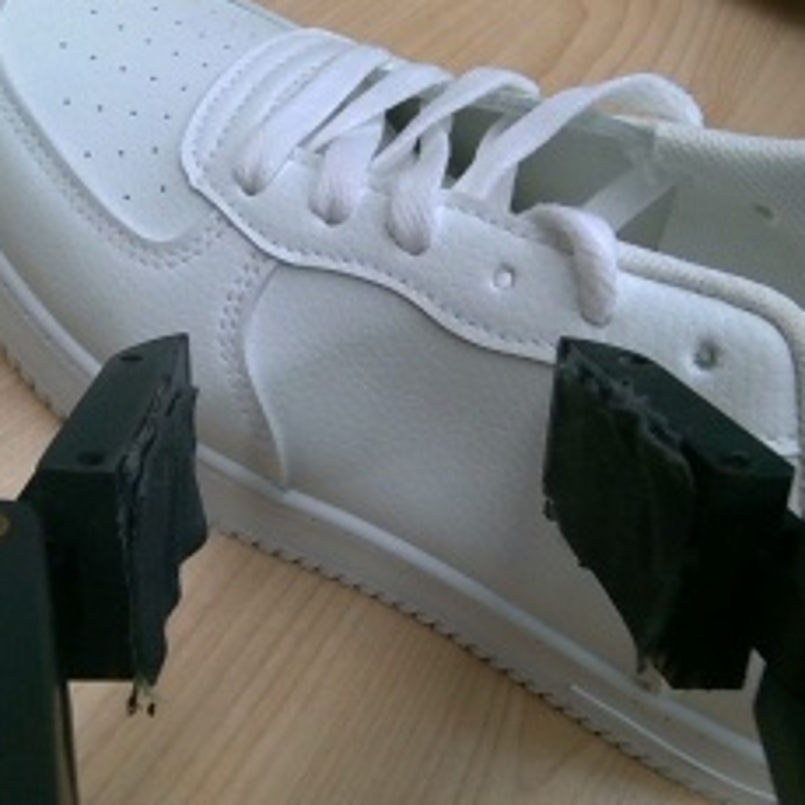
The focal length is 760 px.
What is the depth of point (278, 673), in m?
0.167
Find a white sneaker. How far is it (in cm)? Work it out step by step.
Location: (243, 183)
Endpoints: (351, 579), (624, 82)
Span in pixels = √((624 − 351)² + (579 − 82)²) = 567 px
Actual span ≈ 11.3 cm
Distance = focal length × actual span ÷ span in pixels = 760 × 11.3 ÷ 567 = 15.1 cm
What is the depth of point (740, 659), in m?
0.078
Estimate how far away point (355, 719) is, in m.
0.166
